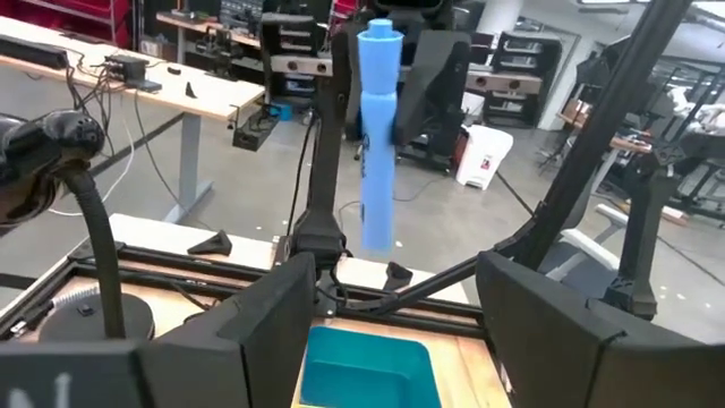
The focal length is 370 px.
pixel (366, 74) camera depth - 0.16 meters.
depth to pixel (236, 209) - 2.45 meters.
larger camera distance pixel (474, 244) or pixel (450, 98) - Pixel (474, 244).
